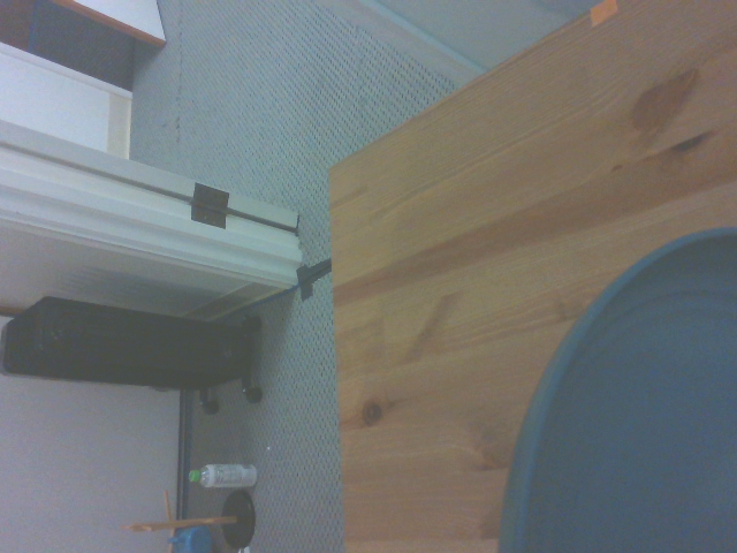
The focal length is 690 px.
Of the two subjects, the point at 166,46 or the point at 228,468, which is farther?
the point at 166,46

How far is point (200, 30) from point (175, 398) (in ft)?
4.646

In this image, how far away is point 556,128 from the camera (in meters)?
0.524

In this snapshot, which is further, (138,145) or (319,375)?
(138,145)

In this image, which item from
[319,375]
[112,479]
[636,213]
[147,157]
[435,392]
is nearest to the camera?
[636,213]

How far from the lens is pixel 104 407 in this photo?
2.154m

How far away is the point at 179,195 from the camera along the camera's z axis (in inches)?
69.96

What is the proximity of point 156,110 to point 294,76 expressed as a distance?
1013mm

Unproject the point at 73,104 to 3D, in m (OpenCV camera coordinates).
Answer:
(-1.253, -0.776, 3.017)

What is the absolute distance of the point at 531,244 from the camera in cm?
52.0

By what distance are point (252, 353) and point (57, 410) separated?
0.593 m

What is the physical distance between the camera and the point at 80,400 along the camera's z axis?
2110 mm

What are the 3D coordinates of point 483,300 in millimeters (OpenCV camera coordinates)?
(92, 12, 544)

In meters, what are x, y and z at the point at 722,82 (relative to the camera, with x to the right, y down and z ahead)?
(0.223, -0.126, 0.438)

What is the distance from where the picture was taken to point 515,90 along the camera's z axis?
560 mm

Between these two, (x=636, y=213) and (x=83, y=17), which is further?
(x=83, y=17)

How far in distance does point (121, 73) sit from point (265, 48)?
126.0 cm

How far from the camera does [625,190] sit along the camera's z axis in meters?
0.473

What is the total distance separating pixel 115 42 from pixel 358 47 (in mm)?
1837

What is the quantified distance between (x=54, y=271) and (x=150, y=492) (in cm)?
80.6

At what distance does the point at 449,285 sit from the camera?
57.2cm

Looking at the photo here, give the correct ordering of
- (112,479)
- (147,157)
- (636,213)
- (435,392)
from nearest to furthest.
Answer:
(636,213) < (435,392) < (112,479) < (147,157)

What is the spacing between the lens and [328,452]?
173.9cm
